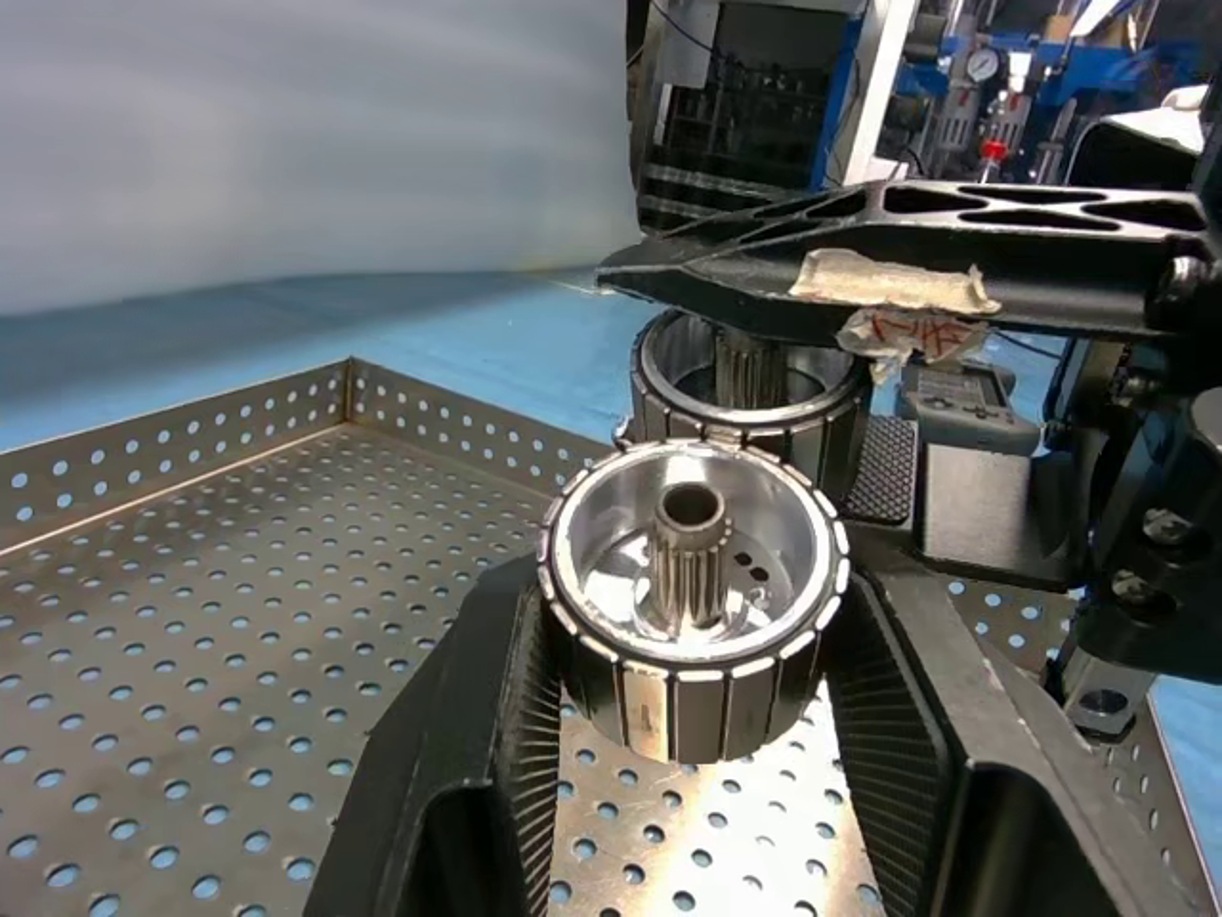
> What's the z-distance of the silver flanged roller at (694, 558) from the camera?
I'd say 80 mm.
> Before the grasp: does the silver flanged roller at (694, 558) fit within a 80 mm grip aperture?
Yes
